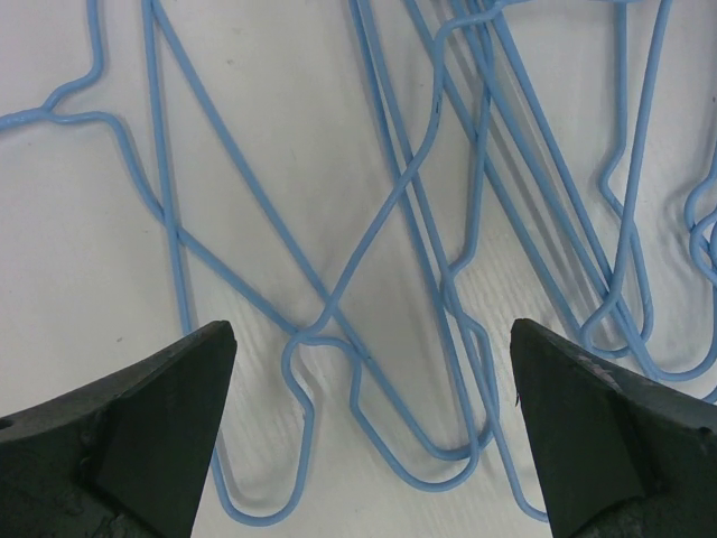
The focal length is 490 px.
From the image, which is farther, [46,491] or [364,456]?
[364,456]

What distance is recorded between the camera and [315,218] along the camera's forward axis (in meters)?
0.208

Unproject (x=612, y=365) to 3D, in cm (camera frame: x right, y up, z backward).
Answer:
(5.5, -2.1, -10.2)

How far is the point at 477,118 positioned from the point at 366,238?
0.071 metres

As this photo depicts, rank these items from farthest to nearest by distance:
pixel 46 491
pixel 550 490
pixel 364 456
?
pixel 364 456
pixel 550 490
pixel 46 491

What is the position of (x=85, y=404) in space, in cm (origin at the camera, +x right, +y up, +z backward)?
(-4.8, -2.4, -8.7)

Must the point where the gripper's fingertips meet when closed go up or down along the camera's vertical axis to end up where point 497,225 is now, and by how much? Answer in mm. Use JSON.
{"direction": "up", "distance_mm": 38}

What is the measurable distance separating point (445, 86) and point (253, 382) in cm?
15.1

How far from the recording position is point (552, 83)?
8.19 inches

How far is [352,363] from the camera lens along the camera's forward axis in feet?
0.675

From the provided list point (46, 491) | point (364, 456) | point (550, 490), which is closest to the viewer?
point (46, 491)

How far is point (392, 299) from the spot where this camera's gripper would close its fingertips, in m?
0.059

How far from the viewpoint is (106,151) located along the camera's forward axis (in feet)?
0.686

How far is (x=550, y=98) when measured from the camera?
0.208m

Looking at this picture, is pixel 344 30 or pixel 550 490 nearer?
pixel 550 490

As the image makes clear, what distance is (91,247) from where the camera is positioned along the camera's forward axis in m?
0.208

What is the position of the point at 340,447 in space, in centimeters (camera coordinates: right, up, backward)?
(-0.8, -7.6, -20.5)

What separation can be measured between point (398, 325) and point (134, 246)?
0.382ft

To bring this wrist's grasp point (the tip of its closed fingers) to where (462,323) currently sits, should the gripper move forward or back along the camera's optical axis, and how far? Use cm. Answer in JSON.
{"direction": "forward", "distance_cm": 5.7}

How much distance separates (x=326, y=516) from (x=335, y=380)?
0.189 feet

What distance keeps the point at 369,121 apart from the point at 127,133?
4.07 inches

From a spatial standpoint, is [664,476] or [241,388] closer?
[664,476]

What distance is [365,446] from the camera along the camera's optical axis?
205mm

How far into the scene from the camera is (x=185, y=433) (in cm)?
11.3

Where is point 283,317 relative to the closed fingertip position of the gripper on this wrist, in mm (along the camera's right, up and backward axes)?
(-35, -2, -57)

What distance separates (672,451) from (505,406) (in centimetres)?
14.3

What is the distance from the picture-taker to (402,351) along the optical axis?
0.675ft
